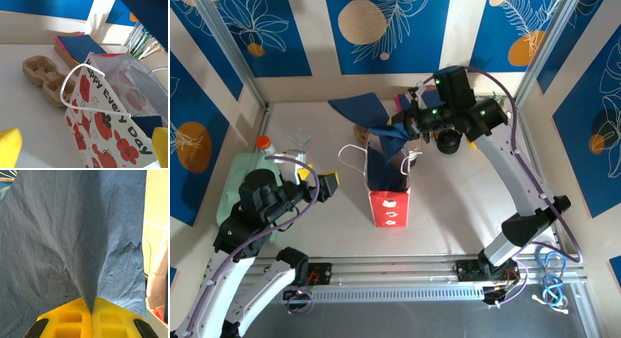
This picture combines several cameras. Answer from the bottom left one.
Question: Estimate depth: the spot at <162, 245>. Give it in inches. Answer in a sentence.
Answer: Looking through the camera, the spot at <162, 245> is about 7.7 inches away.

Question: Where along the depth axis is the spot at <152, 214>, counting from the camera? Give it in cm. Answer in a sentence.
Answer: The z-distance from the camera to the spot at <152, 214> is 19.9 centimeters.

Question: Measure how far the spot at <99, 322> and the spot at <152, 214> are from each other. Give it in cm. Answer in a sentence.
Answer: The direct distance between the spot at <99, 322> and the spot at <152, 214> works out to 19.0 centimeters.

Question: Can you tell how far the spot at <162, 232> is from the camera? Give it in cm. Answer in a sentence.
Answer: Along the camera's viewing axis, the spot at <162, 232> is 19.1 centimeters out.

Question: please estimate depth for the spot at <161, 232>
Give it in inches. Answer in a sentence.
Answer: The range from the camera to the spot at <161, 232> is 7.6 inches.

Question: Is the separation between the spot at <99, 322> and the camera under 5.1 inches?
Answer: Yes.

